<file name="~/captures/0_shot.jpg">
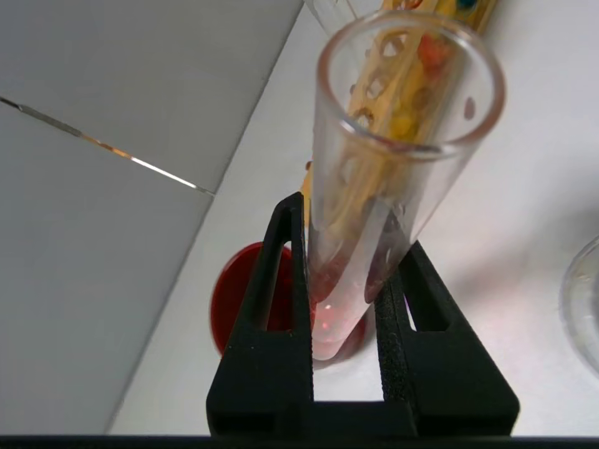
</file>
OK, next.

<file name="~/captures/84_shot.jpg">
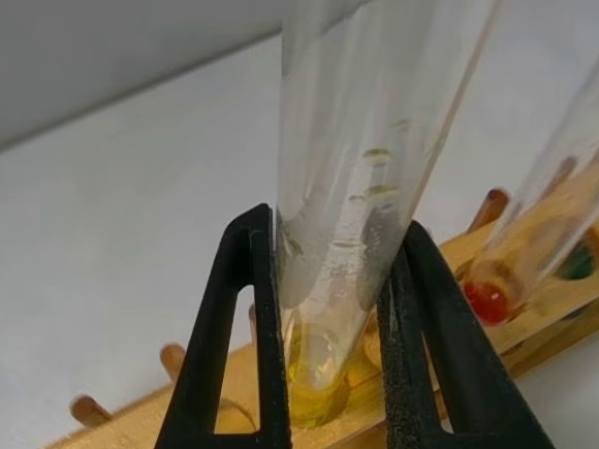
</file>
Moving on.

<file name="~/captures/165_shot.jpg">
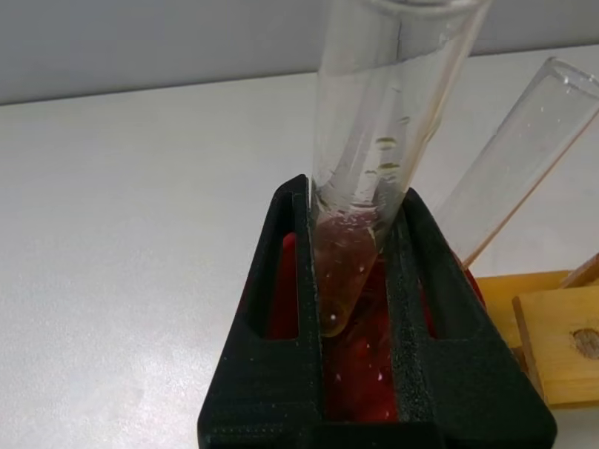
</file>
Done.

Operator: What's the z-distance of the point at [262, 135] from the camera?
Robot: Roughly 303 millimeters
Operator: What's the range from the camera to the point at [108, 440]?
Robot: Roughly 237 millimeters
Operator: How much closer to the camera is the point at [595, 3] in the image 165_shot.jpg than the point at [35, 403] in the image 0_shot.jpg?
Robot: 97 millimeters
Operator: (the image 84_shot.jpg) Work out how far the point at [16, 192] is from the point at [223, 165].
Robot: Roughly 101 millimeters
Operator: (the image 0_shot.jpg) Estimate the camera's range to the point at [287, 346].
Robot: Roughly 79 millimeters
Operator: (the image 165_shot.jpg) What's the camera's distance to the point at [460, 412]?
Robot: Roughly 69 millimeters
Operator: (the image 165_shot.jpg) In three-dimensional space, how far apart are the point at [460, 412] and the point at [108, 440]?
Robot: Roughly 219 millimeters
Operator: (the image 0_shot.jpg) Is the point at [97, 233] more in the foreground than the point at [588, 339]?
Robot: No
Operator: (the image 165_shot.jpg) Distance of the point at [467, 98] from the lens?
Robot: Roughly 298 millimeters
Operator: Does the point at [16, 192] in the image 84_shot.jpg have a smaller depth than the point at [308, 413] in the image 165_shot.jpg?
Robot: No
